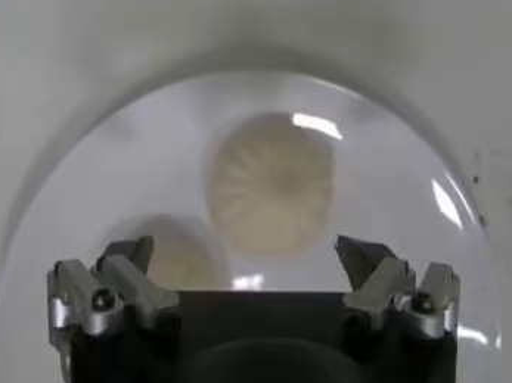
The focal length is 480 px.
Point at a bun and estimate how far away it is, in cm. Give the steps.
Position in the image: (270, 183)
Opposite edges: (259, 256), (280, 111)
Size in pixels = √((280 − 259)² + (256 − 111)²) = 147 px
Physical size ≈ 9.0 cm
Distance = focal length × physical size ÷ size in pixels = 480 × 9.0 ÷ 147 = 29.4 cm
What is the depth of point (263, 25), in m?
0.319
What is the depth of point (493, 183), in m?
0.328
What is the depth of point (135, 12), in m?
0.310
